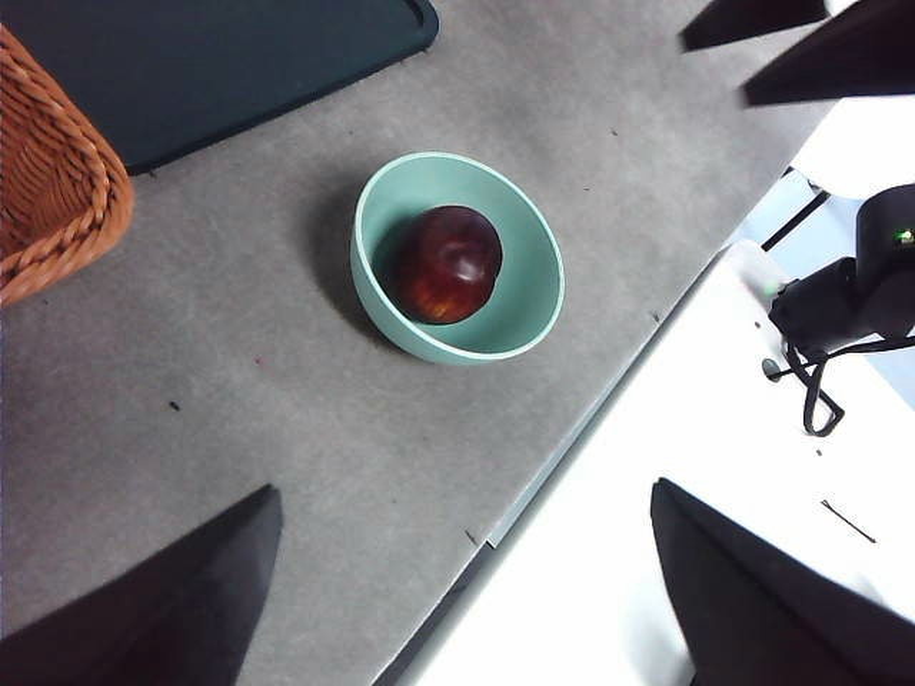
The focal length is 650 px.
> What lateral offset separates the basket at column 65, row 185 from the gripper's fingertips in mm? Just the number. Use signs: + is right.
-162
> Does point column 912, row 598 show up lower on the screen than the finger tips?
yes
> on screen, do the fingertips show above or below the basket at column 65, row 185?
below
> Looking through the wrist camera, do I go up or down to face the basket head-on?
up
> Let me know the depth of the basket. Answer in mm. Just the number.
260
